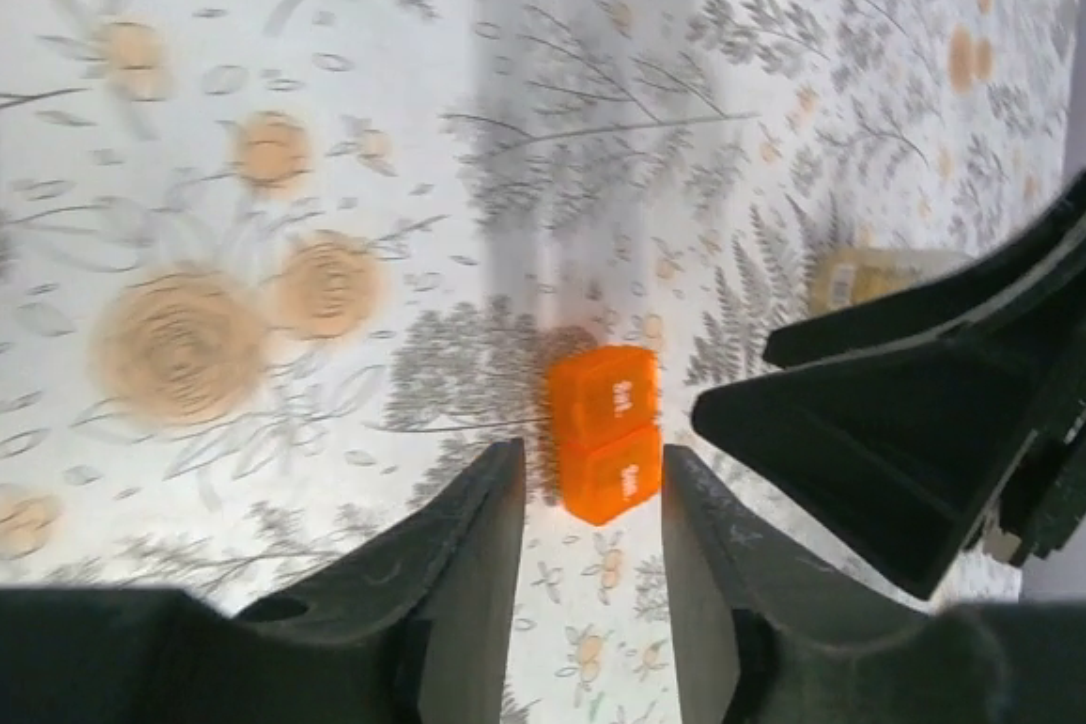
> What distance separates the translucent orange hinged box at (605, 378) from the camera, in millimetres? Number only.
281
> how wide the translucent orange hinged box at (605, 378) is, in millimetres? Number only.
40
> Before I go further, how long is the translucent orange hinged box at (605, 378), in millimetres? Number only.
62
